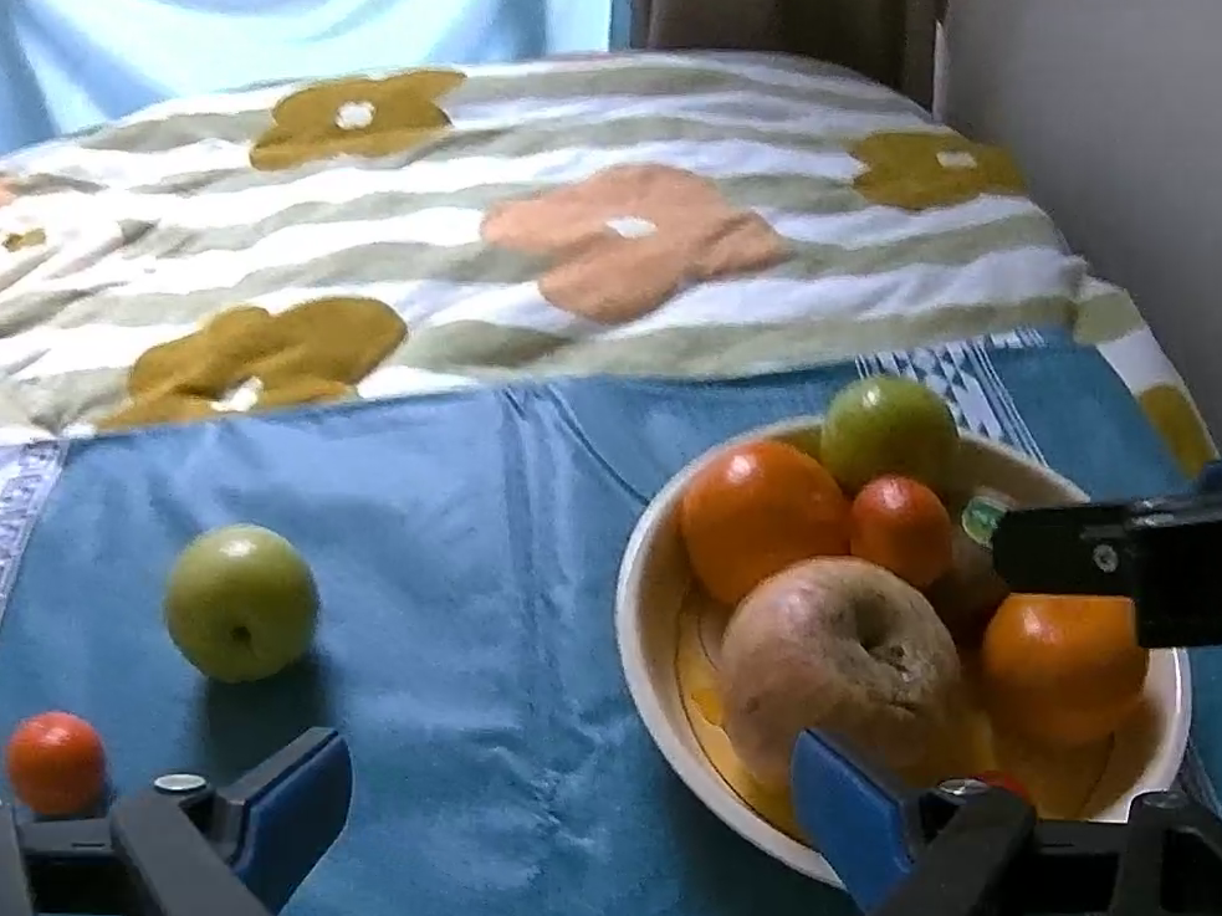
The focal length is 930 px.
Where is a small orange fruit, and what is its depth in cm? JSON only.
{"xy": [762, 510], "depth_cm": 29.7}
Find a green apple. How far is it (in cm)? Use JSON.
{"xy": [238, 589], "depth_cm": 29.1}
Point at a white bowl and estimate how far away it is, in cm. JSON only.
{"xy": [652, 589], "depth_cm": 30.3}
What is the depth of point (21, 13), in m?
1.22
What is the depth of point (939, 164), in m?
0.96
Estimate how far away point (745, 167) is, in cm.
96.7
